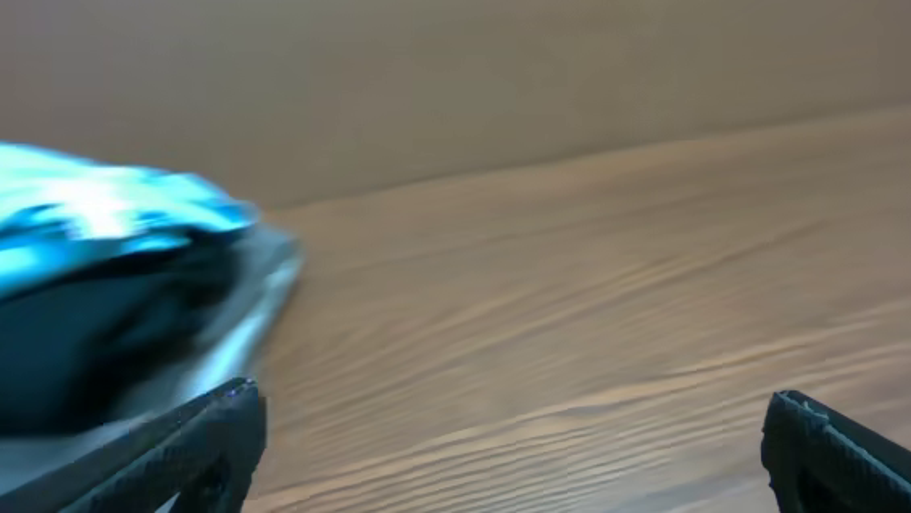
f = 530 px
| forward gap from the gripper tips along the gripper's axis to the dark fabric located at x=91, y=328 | 0.121 m |
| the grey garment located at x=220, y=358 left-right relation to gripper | left |
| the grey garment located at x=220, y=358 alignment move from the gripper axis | 0.187 m to the left and 0.148 m down |
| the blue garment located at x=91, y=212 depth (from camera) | 0.270 m |
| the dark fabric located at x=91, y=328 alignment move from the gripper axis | 0.195 m to the left and 0.075 m down |
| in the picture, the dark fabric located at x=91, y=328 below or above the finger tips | above |
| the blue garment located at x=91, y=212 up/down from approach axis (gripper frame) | 0.041 m down |
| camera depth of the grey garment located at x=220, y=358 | 0.327 m |
